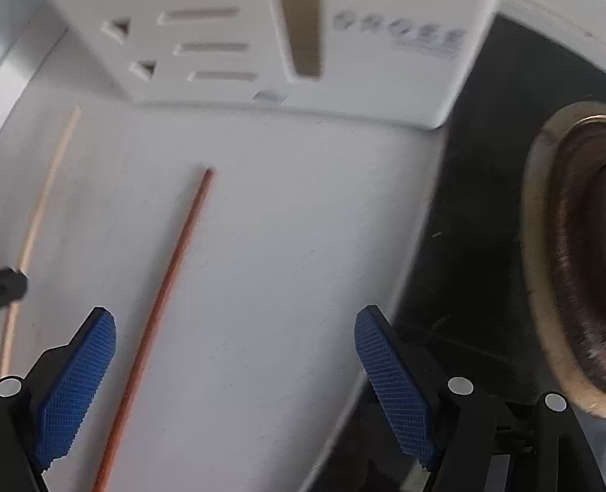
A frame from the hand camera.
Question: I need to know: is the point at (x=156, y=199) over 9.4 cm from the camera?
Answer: Yes

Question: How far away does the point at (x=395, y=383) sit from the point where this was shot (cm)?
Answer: 9

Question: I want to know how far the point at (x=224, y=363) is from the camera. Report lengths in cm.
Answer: 18

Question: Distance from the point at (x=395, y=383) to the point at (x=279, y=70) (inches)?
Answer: 6

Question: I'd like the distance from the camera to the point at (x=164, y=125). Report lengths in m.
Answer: 0.21

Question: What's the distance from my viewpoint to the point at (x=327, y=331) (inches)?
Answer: 7

